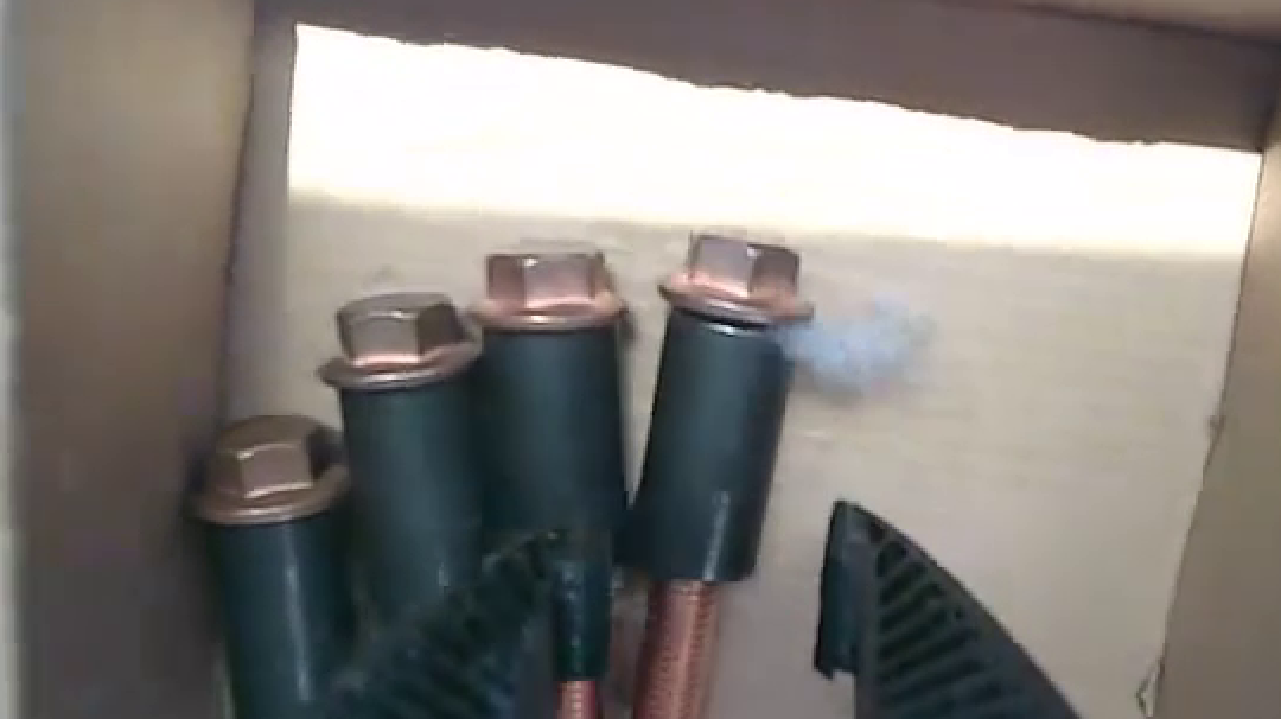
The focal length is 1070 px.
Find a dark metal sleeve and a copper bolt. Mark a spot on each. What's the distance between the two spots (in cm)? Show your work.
Dark metal sleeve: pixel (727, 376), depth ≈ 13.6 cm
Copper bolt: pixel (674, 677), depth ≈ 15.2 cm
Offset in the image plane ≈ 4.4 cm
Depth offset = 15.2 − 13.6 = 1.6 cm
Straight-line distance = √(offset in the image plane² + depth offset²) = √(4.4² + 1.6²) = 4.7 cm
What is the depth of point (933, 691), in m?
0.09
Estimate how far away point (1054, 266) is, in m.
0.15
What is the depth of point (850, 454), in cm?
15.7
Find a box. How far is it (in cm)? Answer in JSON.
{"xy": [316, 43], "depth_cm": 14.4}
